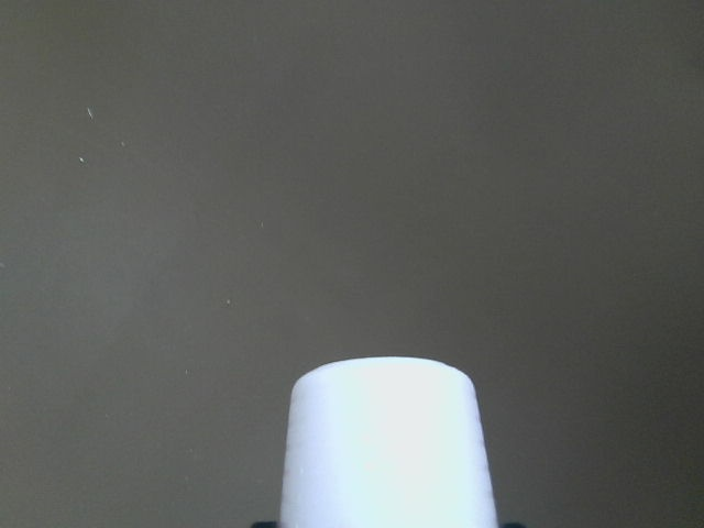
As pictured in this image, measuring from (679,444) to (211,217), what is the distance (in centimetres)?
32.0

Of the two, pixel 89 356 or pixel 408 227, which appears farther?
pixel 89 356

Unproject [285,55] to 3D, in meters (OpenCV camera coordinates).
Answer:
(-0.042, -0.132, 0.320)

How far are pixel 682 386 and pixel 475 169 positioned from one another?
6.42 inches

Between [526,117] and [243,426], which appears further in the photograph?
[243,426]

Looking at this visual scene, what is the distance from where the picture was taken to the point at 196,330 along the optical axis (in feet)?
1.248

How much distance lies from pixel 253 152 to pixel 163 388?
0.200m

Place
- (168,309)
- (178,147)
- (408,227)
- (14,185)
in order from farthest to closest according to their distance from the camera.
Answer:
(14,185)
(168,309)
(178,147)
(408,227)

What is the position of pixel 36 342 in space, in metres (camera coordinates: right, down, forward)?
(-0.272, 0.065, 0.440)

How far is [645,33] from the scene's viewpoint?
0.255 m

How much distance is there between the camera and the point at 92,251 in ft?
1.317

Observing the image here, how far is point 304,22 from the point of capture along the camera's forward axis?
31.2cm

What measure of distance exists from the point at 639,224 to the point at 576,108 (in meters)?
0.070

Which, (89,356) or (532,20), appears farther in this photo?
(89,356)

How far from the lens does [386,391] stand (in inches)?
5.22

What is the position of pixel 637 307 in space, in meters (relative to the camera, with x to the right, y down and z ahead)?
(0.154, 0.022, 0.277)

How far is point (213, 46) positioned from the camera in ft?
1.101

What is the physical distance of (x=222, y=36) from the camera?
1.089 feet

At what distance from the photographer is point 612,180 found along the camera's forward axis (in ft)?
0.889

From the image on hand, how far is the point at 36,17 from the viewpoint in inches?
14.91

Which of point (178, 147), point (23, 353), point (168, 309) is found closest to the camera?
point (178, 147)

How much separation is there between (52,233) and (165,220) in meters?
0.114

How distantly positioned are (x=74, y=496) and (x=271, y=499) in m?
0.204
